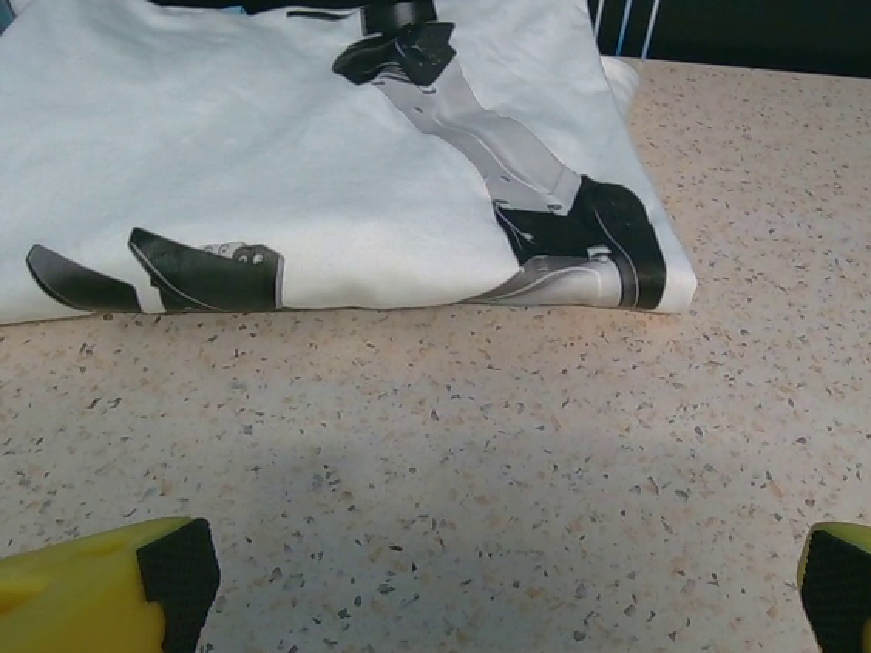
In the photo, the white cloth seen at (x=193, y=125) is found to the left of the gripper.
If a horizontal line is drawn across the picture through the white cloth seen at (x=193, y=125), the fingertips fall below it.
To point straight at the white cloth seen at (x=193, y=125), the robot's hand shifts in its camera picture up.
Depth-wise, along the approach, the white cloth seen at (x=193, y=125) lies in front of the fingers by 17.3 cm.
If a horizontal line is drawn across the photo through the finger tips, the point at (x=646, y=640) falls below it.
